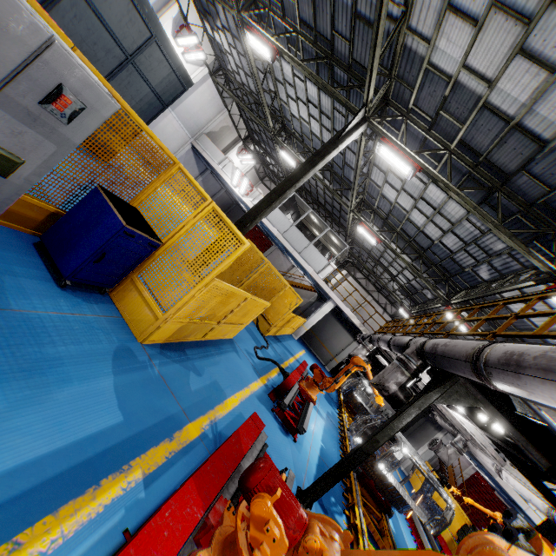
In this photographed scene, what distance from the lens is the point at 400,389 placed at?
5203 millimetres

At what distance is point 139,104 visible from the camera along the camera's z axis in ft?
32.8

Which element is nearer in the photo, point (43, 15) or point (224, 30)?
point (43, 15)

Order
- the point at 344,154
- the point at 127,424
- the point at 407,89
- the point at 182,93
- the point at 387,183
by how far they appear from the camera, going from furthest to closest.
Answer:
the point at 344,154 > the point at 387,183 > the point at 182,93 > the point at 407,89 > the point at 127,424

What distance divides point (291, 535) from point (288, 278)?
30.8 m

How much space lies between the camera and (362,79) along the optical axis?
33.0 ft

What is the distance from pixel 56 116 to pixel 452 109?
9.64 metres

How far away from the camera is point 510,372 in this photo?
2.51 m

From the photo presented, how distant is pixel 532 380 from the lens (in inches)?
88.1

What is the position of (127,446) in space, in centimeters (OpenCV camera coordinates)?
(-152, 170, 280)

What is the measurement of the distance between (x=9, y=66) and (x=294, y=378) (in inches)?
307

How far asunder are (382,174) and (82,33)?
12.1 metres

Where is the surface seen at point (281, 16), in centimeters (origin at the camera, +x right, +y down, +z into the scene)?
(12, -1064, 1130)

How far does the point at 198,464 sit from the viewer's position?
343 cm

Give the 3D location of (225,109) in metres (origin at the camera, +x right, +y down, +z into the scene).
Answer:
(-4.53, -14.57, 23.97)

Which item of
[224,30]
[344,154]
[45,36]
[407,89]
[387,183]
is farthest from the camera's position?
[224,30]

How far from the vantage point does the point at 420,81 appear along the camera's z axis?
26.9 ft

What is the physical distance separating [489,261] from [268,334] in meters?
9.81

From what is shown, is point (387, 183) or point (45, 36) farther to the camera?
point (387, 183)

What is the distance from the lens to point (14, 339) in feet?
8.63

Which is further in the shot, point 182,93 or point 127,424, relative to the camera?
point 182,93

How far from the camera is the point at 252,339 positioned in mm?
9852

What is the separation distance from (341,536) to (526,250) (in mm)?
9327
